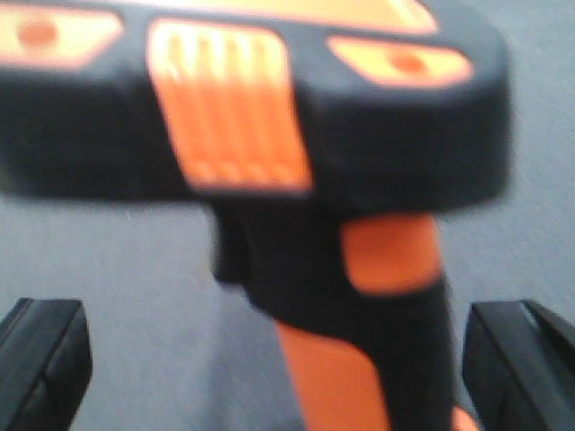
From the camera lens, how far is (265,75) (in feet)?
0.297

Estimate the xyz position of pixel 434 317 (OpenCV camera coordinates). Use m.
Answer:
(0.034, 0.023, 0.134)

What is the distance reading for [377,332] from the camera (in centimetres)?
13.2

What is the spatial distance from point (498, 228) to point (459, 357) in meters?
0.099

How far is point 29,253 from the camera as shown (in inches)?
13.96

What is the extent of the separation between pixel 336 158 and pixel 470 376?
0.046 m

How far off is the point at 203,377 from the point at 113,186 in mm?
174

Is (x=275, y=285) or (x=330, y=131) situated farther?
(x=275, y=285)

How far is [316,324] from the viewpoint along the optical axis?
134mm

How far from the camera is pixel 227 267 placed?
0.138 meters

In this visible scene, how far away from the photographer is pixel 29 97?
8.7 cm

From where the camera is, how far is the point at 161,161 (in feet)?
0.312

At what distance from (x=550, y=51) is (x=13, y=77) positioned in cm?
50.0

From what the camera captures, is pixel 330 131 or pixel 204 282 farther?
pixel 204 282

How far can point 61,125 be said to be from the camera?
0.090 metres

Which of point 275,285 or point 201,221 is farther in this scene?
point 201,221

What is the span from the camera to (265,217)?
118mm

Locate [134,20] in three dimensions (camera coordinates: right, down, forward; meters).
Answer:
(-0.026, -0.033, 0.094)

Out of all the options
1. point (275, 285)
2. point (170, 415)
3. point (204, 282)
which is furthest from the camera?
point (204, 282)

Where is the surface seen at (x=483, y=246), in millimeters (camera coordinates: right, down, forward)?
(100, 16, 298)

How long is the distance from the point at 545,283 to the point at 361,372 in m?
0.167

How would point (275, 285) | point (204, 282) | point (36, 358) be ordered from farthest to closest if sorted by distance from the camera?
1. point (204, 282)
2. point (275, 285)
3. point (36, 358)

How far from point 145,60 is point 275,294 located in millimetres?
64
